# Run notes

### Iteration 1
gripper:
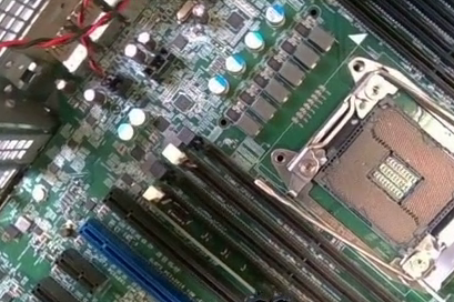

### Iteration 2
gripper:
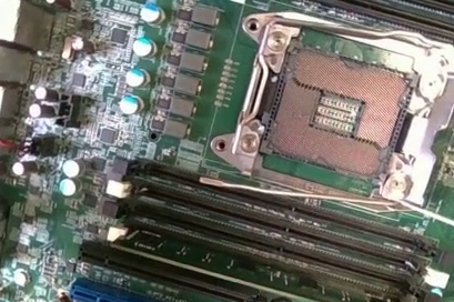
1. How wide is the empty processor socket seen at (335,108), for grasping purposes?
5.7 cm
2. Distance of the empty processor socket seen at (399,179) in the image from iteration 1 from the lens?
20.6 cm
